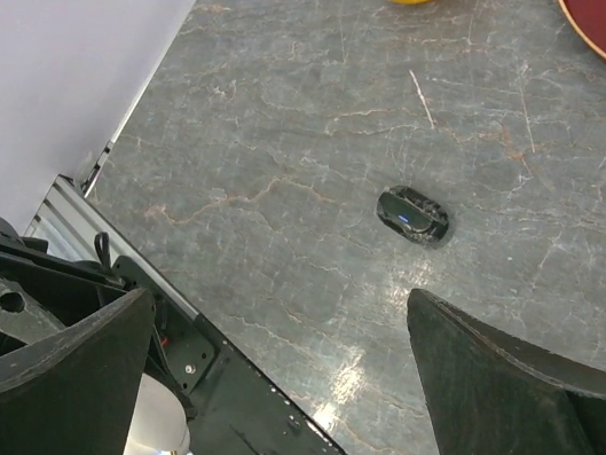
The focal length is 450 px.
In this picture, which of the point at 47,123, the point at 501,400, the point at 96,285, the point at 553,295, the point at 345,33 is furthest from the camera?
the point at 47,123

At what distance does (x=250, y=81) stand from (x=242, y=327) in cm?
29.0

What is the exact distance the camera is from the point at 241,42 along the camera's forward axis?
563 mm

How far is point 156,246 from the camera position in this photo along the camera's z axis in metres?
0.550

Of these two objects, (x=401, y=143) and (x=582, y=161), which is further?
(x=401, y=143)

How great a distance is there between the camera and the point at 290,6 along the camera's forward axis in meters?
0.539

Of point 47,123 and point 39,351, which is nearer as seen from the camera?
point 39,351

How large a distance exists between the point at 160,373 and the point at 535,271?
0.996 feet

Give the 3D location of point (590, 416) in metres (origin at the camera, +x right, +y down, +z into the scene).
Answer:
(0.039, 0.026, 0.062)

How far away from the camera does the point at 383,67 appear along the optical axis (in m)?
0.464

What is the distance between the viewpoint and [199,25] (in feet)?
1.984

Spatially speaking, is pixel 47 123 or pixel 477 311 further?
pixel 47 123

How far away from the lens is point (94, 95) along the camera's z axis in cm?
65.7

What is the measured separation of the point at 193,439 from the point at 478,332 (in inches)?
17.20

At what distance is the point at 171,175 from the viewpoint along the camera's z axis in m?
0.566

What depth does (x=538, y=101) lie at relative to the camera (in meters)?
0.389

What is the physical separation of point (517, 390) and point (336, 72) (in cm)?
45.2

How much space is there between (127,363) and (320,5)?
0.498m

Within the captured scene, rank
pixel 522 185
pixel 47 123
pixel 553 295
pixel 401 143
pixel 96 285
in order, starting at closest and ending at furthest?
1. pixel 96 285
2. pixel 553 295
3. pixel 522 185
4. pixel 401 143
5. pixel 47 123

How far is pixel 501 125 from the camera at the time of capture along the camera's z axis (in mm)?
398

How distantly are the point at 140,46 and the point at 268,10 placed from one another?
23.7 centimetres

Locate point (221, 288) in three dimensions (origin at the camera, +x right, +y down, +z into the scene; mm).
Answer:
(-90, 67, 492)

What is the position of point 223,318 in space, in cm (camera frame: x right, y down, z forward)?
(-8.6, 9.8, 48.3)
